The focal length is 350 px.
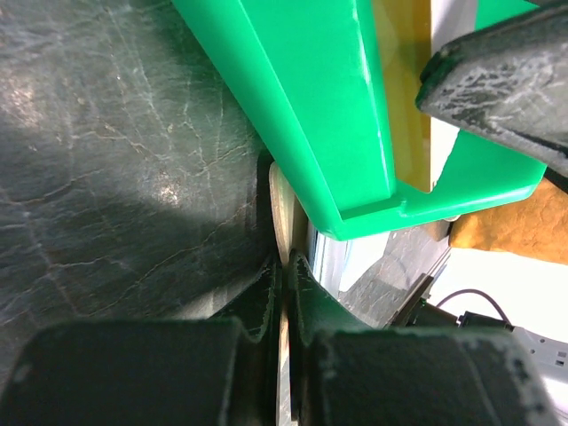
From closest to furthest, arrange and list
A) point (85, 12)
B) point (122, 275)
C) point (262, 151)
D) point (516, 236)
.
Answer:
point (85, 12) → point (122, 275) → point (262, 151) → point (516, 236)

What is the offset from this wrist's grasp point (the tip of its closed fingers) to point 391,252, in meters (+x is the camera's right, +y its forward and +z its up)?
(0.098, 0.178, -0.017)

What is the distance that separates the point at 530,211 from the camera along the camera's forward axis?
19.57 inches

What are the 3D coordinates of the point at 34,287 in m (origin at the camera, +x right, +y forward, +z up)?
(-0.055, 0.074, -0.016)

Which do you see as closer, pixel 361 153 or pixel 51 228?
pixel 51 228

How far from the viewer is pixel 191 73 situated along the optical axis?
8.7cm

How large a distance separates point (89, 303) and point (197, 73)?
0.064 metres

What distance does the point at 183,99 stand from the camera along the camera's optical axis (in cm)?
8.8

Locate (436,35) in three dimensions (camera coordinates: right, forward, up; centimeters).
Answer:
(2.9, 6.9, 3.6)

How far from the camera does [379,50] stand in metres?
0.076

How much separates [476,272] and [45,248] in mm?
847

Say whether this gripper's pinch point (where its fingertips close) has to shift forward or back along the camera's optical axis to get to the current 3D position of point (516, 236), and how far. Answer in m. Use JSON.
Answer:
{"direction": "forward", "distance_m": 0.381}

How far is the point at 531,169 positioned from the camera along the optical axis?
10.3 centimetres

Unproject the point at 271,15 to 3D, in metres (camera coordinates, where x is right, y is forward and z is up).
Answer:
(-0.003, 0.065, 0.037)

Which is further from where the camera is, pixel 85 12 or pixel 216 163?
pixel 216 163

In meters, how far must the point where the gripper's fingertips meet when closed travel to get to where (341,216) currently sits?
0.046

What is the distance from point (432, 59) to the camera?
0.064m

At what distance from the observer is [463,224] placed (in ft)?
1.895

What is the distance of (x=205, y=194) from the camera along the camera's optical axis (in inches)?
4.16

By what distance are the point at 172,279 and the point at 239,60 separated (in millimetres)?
68

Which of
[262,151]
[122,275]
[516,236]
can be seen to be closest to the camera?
[122,275]

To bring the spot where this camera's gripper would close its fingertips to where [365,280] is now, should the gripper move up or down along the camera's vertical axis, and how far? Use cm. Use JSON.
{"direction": "down", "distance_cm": 3.4}

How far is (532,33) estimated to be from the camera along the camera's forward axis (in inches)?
1.95

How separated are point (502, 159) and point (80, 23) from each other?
4.46 inches

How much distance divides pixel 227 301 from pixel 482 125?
4.21 inches

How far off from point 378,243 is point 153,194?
0.592 ft

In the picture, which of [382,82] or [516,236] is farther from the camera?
[516,236]
